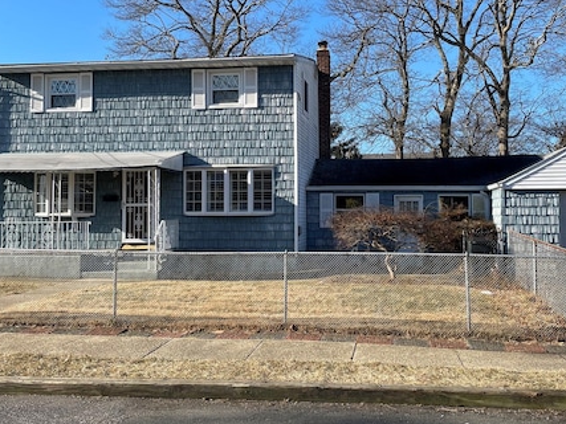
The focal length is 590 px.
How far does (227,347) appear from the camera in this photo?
746 centimetres

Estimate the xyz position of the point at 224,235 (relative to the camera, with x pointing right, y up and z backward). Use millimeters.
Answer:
(-1597, -632, -16262)

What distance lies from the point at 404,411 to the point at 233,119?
1197cm

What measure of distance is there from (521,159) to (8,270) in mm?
15944

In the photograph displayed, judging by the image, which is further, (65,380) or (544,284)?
(544,284)

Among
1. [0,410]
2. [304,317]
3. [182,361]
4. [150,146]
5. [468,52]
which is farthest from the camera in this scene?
[468,52]

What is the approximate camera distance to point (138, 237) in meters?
16.3

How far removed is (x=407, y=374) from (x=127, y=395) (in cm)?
287

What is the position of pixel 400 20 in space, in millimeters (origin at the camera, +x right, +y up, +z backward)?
(6522, 10585, -31751)

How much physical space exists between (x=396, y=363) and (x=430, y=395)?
0.97 m

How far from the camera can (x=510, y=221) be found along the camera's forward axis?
604 inches

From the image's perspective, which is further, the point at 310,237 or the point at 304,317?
the point at 310,237

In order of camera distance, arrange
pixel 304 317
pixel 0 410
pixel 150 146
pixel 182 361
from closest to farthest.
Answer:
pixel 0 410 → pixel 182 361 → pixel 304 317 → pixel 150 146

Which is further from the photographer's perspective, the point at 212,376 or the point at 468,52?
the point at 468,52

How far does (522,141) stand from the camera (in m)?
36.4

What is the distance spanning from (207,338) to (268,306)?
2.11 meters

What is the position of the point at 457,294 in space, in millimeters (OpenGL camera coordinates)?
(3301, -1559, -10967)

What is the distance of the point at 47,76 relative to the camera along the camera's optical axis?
17.0 metres

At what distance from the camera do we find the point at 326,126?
71.9 feet

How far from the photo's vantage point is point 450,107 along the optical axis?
1213 inches

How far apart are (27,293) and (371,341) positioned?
7718 mm

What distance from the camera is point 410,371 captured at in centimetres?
622

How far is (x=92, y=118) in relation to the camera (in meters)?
16.8
